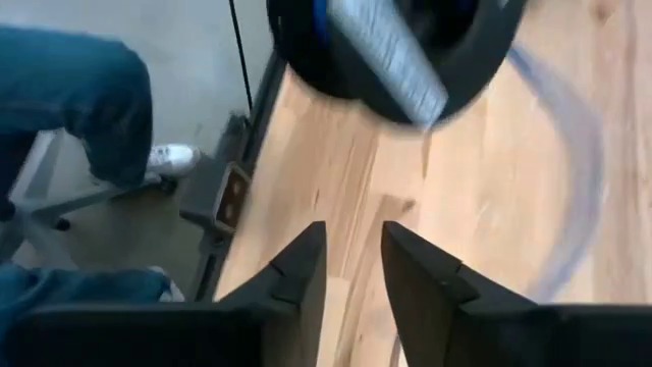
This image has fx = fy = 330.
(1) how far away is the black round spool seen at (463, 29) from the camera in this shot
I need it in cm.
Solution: 9.1 cm
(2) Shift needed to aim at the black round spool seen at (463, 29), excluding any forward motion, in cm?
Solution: 2.8 cm right, 6.3 cm up
